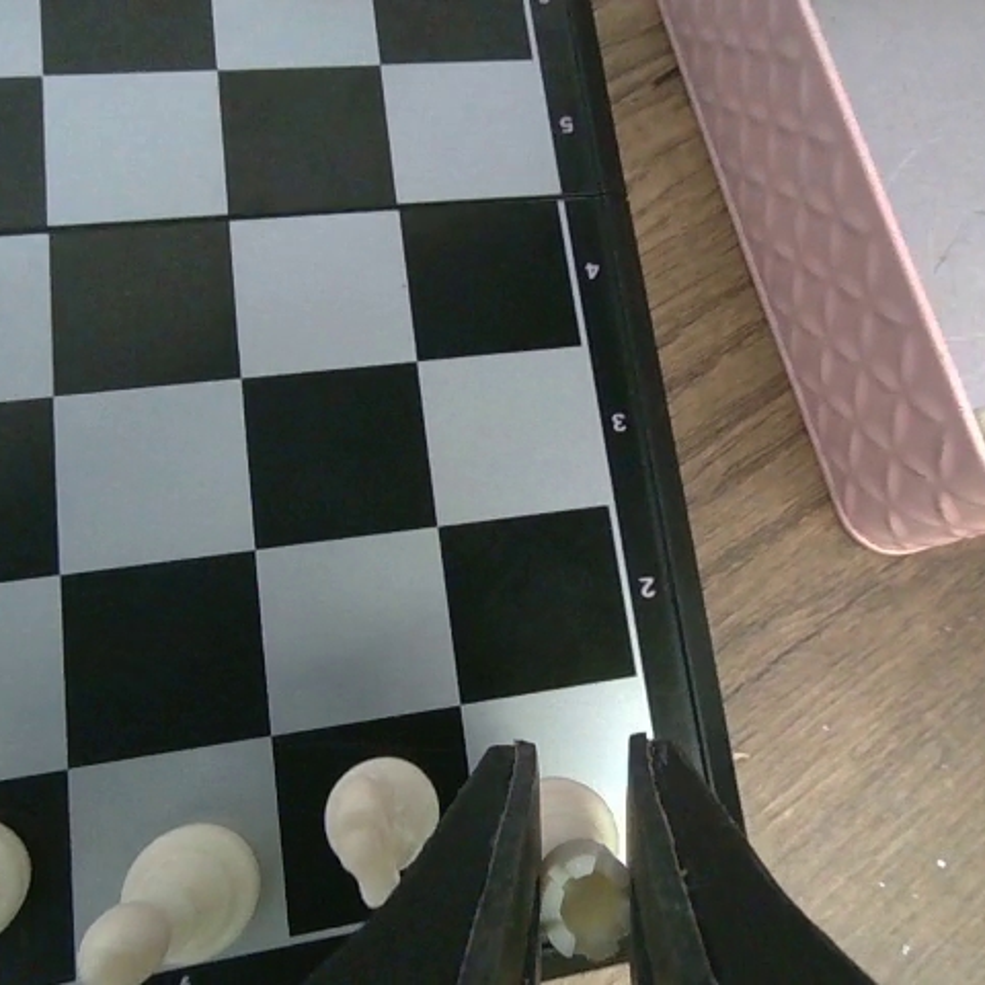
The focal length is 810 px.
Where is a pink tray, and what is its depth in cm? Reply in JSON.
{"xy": [916, 483], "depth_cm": 14.3}
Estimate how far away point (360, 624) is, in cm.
13.9
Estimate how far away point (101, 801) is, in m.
0.127
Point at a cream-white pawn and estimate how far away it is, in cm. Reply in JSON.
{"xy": [191, 891], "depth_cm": 11.8}
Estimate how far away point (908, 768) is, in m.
0.164
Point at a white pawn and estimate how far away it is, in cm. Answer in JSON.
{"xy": [382, 809], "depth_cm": 12.2}
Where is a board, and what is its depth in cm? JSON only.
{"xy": [300, 491], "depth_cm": 14.2}
